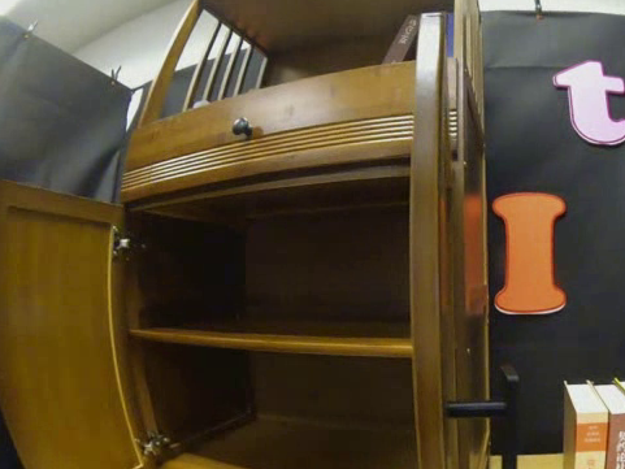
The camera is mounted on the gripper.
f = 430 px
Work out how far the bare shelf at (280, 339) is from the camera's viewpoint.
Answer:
54.9cm
